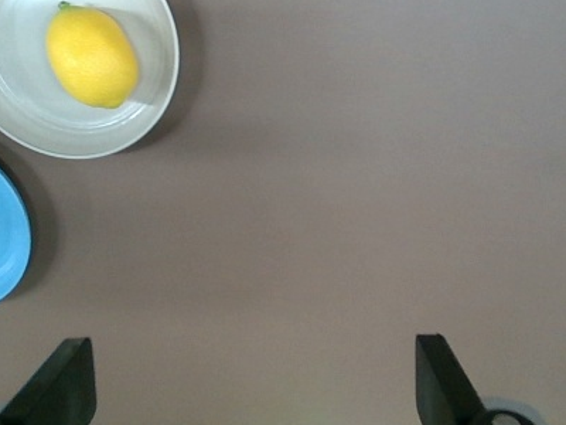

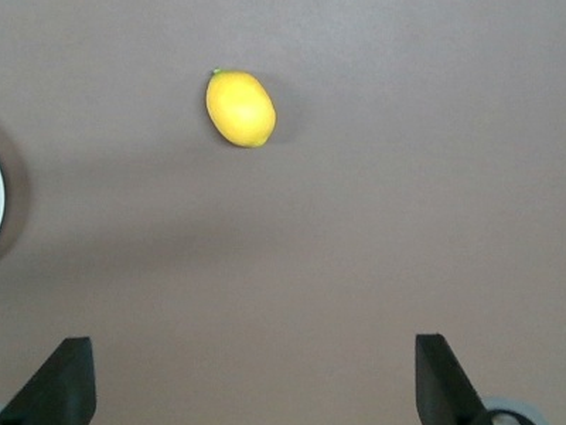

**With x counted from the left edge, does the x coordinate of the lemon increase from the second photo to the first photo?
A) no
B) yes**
A

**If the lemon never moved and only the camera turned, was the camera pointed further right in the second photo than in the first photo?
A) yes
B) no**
B

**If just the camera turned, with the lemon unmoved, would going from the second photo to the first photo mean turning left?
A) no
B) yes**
A

